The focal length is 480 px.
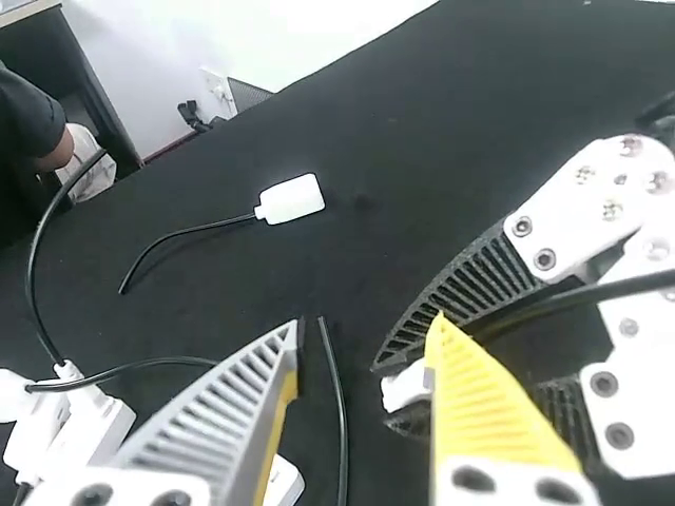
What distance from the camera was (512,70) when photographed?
19.18 inches

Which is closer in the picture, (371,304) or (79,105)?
(371,304)

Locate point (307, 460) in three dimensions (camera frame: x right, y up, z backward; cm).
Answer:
(-1.0, -11.3, -25.5)

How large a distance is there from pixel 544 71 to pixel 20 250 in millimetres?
519

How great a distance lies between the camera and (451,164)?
15.92 inches

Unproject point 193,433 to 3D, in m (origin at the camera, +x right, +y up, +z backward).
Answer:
(-0.024, -0.033, -0.085)

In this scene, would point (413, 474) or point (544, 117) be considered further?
point (544, 117)

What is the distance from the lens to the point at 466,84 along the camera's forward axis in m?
0.484

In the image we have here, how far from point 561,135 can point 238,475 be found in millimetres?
408

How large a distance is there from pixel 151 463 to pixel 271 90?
0.999 metres

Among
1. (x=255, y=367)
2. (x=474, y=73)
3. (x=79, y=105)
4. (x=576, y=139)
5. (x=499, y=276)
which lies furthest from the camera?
(x=79, y=105)

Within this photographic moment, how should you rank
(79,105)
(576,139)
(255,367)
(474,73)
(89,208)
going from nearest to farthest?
(255,367) < (576,139) < (89,208) < (474,73) < (79,105)

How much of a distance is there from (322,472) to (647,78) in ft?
1.448

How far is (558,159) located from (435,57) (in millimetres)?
215

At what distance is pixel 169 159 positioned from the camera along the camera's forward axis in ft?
1.596

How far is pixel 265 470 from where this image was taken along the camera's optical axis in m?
0.092

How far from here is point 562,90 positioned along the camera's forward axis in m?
0.448

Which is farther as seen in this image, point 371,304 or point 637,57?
point 637,57

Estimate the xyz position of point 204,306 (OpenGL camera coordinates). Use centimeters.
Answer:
(-8.8, -4.2, -34.3)

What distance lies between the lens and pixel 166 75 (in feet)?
3.977

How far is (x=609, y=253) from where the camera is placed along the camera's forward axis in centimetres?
12.2

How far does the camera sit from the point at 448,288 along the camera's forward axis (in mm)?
145
